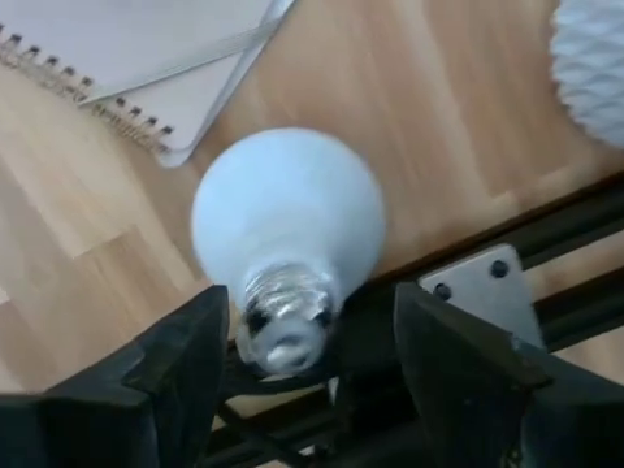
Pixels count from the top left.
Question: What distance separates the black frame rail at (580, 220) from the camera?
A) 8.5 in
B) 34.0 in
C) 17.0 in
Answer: A)

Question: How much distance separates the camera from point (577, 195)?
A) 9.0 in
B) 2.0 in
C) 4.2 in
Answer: A)

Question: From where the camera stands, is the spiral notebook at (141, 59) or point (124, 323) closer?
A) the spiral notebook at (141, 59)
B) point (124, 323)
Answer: A)

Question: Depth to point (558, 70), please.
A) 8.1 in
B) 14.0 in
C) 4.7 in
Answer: A)

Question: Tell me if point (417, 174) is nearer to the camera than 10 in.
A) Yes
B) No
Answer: A)

